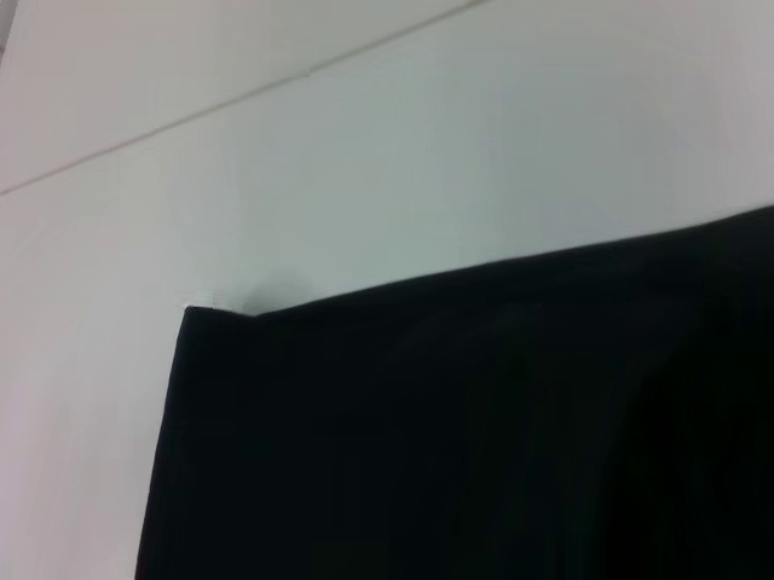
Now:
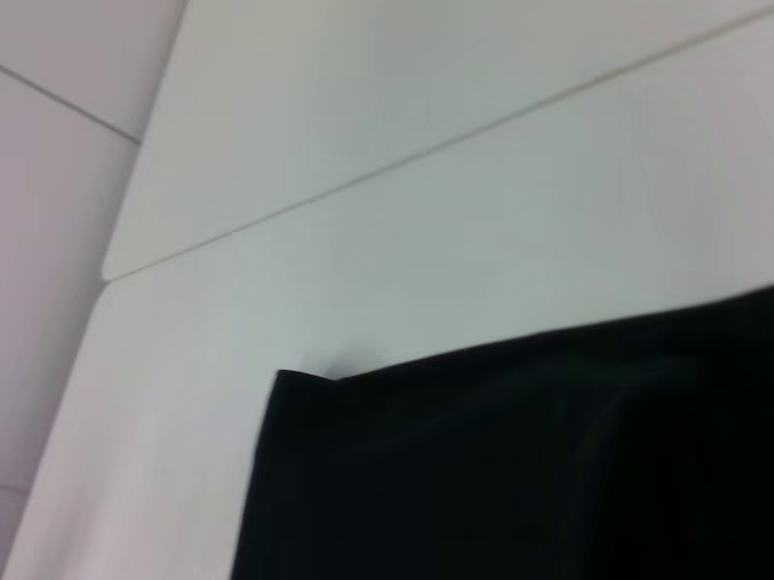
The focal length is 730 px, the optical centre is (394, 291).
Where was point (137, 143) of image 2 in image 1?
[0, 49]
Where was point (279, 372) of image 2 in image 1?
[189, 310]
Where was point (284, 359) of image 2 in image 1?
[193, 293]
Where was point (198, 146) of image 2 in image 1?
[74, 49]
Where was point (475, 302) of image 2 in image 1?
[417, 227]
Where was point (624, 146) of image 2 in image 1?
[585, 50]
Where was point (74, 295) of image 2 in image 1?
out of view
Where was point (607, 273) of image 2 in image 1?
[569, 194]
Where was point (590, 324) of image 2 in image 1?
[552, 250]
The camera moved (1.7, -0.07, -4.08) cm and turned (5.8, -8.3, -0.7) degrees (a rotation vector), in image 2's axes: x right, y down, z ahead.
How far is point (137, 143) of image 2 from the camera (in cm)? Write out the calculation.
Match in image 1: (0, 49)
Lens distortion: small
Corrected for the turn = (0, 49) rotated by (-5.8, 8.3, 0.7) degrees = (138, 137)
Parallax in y = 137 - 143 = -6 px, too small to triangulate
Depth by eye ≈ 85.2 cm
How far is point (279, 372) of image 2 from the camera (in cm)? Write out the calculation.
Match in image 1: (189, 310)
Lens distortion: small
Corrected for the turn = (189, 310) rotated by (-5.8, 8.3, 0.7) degrees = (298, 381)
Parallax in x = 298 - 279 = 19 px
Pixels from centre = 298 - 394 = -96 px
Depth = (focal length · move right - pixels from centre · move ahead) / parallax = (730 · 1.7 - (-96) · (-4.08)) / 19 = (1241 - 391.68) / 19 = 849.32 / 19 = 44.7 cm
